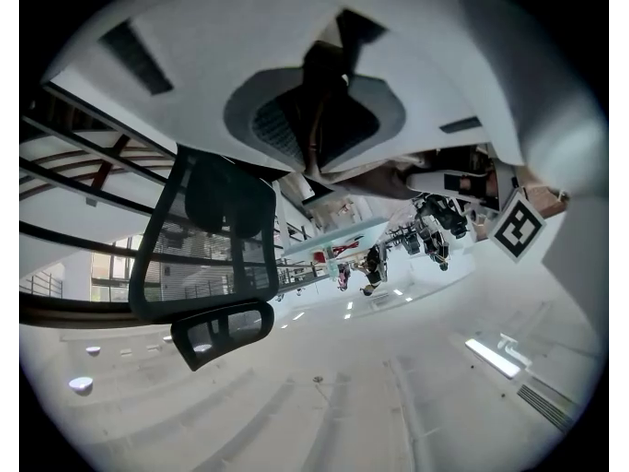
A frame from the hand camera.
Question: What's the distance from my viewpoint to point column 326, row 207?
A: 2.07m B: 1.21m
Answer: A: 2.07m

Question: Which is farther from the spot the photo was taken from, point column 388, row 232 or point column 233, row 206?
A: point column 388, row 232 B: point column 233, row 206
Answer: A: point column 388, row 232

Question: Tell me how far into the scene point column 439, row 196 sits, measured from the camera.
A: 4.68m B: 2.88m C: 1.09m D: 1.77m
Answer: D: 1.77m

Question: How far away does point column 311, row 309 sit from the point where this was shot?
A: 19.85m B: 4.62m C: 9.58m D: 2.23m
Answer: B: 4.62m

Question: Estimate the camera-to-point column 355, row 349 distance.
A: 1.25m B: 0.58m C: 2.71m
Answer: C: 2.71m

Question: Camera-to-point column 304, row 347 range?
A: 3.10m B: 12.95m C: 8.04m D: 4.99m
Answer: A: 3.10m

